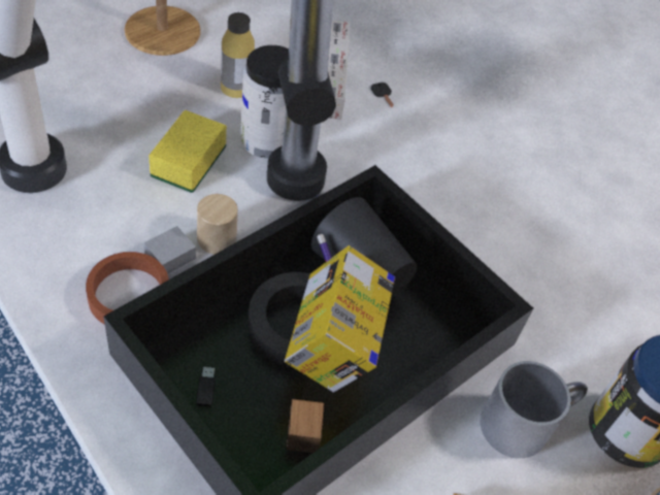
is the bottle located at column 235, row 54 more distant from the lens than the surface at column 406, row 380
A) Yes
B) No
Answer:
A
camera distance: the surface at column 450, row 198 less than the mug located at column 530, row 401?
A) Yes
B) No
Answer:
B
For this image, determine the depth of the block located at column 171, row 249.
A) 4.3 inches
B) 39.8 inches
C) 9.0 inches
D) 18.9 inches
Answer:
B
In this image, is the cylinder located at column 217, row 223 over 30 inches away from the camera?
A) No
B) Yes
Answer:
B
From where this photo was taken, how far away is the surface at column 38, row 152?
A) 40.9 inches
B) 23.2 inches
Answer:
A
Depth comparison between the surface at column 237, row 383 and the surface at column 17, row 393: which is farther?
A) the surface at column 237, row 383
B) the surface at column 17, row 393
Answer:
B
